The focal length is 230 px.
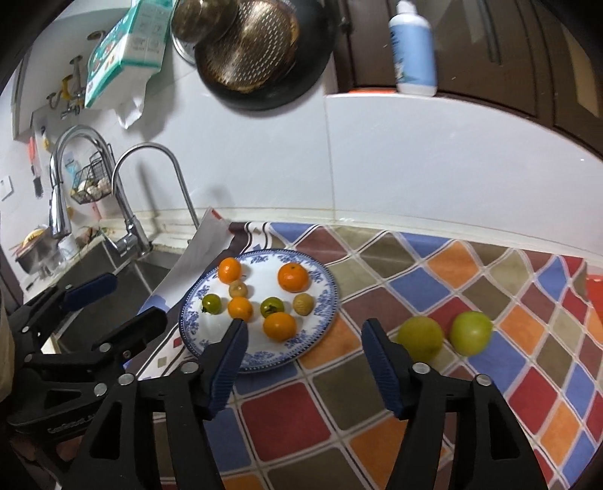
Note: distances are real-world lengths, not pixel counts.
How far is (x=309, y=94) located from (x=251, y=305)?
0.986 ft

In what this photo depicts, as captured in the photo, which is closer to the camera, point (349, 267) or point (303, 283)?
point (303, 283)

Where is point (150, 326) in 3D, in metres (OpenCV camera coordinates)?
(-0.087, 0.038, 0.107)

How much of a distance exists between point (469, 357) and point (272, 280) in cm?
28.5

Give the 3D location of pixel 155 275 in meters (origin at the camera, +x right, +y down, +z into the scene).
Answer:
(-0.327, 0.036, 0.433)

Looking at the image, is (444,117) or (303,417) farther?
(444,117)

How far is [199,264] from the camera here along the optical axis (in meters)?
0.376

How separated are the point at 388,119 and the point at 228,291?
32.5 centimetres

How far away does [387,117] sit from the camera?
0.845ft

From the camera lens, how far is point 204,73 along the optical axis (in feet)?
0.809

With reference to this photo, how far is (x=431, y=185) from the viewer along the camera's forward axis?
0.291 meters

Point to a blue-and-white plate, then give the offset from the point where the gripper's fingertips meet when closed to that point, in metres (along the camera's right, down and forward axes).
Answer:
(256, 362), offset (-0.052, 0.071, 0.094)

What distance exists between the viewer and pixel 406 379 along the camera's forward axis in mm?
71

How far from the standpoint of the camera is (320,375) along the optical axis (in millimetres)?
215

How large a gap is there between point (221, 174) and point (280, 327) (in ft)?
1.044

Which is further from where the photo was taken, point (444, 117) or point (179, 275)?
point (179, 275)

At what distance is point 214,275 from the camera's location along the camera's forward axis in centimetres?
35.4

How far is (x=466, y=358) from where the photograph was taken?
0.195 meters
